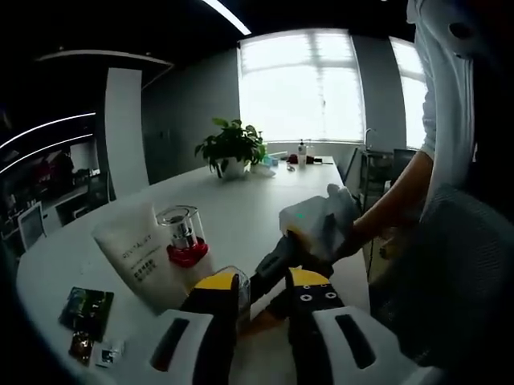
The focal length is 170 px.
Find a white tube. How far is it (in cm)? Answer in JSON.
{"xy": [129, 240], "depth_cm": 9.5}
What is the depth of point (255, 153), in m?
0.954
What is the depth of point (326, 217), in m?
0.158
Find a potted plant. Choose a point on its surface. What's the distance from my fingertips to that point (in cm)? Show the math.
Where the fingertips would meet: pixel (257, 258), depth ≈ 12.4 cm
Potted plant: pixel (229, 150), depth ≈ 88.8 cm
Ahead = object depth - fingertip depth = 88.8 - 12.4 = 76.4 cm
Right of the fingertips ≈ -16.6 cm
Down from the fingertips ≈ -27.8 cm
Total distance = √(ahead² + right² + down²) = √(76.4² + (-16.6)² + (-27.8)²) = 83.0 cm
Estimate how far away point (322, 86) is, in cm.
187.1
